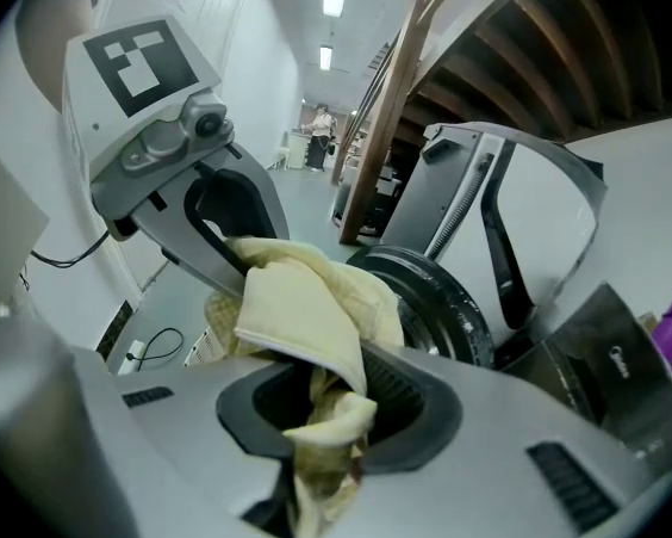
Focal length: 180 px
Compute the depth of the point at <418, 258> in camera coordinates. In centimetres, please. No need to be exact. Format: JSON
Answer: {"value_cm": 31}
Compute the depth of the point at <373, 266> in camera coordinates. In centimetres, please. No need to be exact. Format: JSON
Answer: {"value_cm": 38}
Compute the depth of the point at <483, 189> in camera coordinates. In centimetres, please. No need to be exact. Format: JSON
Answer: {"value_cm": 38}
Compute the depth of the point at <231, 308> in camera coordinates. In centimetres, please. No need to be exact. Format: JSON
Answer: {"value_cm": 11}
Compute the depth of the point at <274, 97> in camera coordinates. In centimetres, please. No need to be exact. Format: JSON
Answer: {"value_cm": 199}
